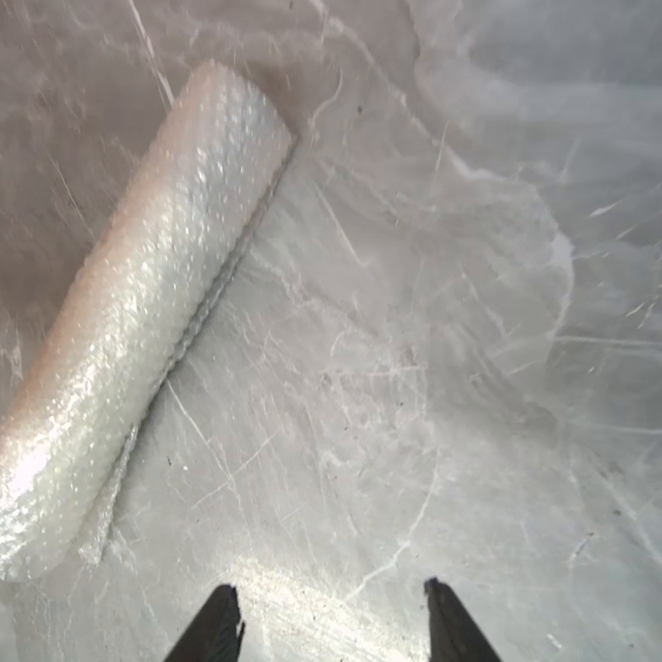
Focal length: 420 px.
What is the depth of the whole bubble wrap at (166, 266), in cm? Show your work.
Real size ≈ 31.5 cm
Endpoints: (2, 578), (260, 91)
Size in pixels = √((260 − 2)² + (578 − 91)²) = 551 px
Depth = focal length × real size / size in pixels = 420 × 31.5 / 551 = 24.0 cm
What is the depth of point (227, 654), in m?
0.086
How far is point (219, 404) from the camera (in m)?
0.278
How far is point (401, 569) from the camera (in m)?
0.221
